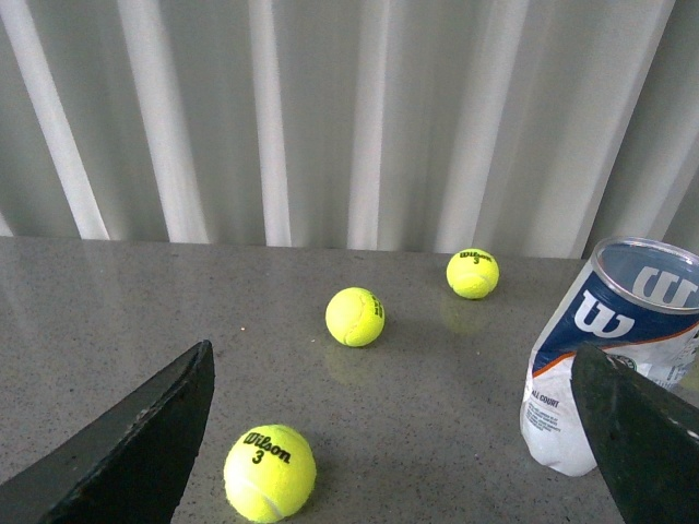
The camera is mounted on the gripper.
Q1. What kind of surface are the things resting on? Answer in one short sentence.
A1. They are on a smooth, speckled dark grey tabletop.

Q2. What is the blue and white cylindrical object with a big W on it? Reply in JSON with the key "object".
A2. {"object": "tennis ball can"}

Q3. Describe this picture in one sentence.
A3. Three yellow-green balls and a tilted Wilson container are spread out in front of a robot gripper, with a pale ridged backdrop behind them.

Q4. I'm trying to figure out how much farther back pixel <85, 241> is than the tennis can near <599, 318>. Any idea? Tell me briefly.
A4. Pixel <85, 241> is 40.1 cm farther back.

